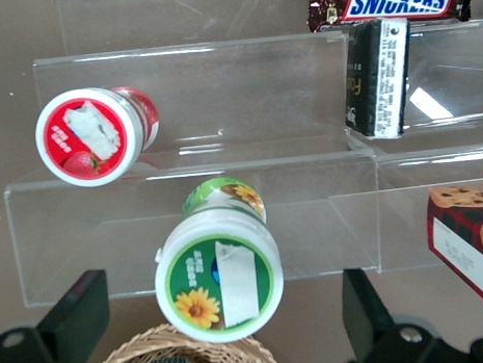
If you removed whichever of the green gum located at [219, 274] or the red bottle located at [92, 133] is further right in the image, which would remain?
The red bottle
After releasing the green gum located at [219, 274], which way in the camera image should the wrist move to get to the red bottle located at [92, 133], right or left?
Left
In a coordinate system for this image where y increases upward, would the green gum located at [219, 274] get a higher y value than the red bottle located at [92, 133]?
No
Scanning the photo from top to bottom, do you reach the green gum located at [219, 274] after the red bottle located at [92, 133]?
Yes
